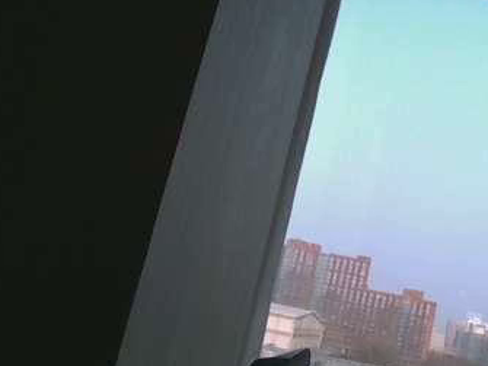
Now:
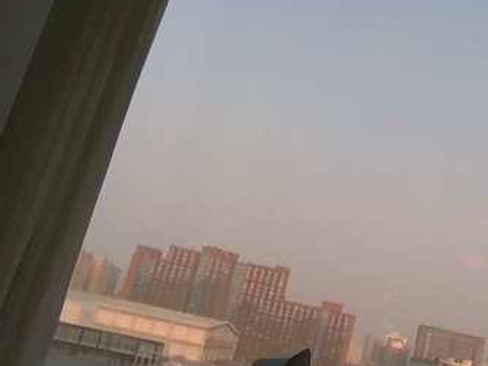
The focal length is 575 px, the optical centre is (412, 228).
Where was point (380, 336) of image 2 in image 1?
[462, 322]
